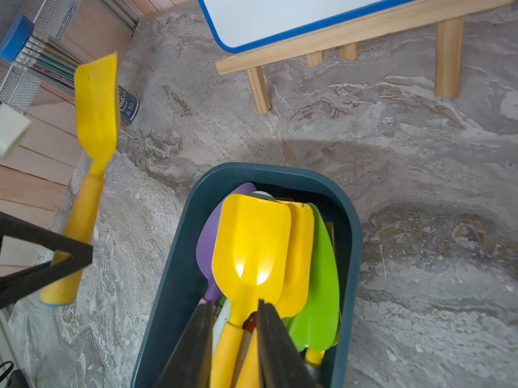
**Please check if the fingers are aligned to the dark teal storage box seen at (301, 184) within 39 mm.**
no

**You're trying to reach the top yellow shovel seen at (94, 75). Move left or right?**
left

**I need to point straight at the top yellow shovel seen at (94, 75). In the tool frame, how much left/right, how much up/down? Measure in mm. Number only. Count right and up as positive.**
(-129, 63)

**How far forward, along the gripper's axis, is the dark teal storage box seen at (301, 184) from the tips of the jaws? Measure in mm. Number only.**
127

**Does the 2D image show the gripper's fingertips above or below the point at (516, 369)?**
above

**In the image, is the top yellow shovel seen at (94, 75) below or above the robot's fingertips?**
above

